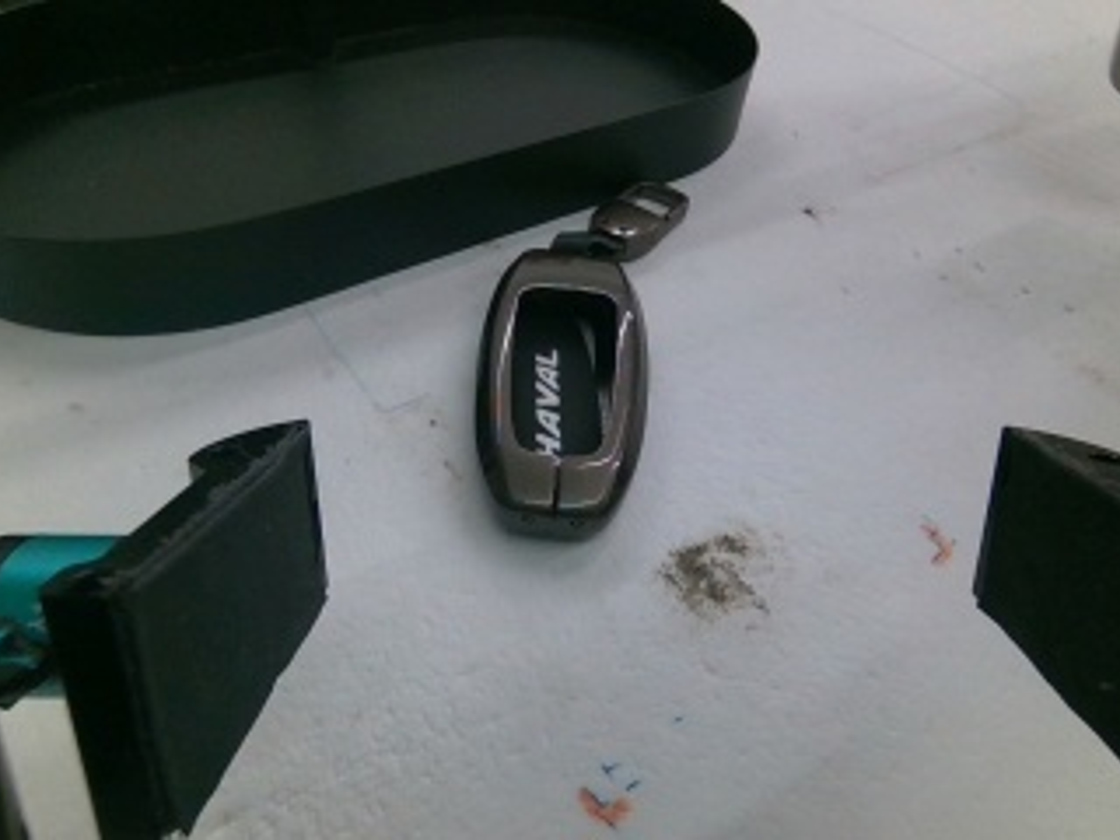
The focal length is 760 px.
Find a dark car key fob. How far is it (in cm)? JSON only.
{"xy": [561, 372], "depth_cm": 19.1}
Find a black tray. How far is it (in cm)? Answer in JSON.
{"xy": [159, 166], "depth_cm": 25.3}
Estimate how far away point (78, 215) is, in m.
0.231
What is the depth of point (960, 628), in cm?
16.3
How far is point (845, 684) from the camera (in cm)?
15.2
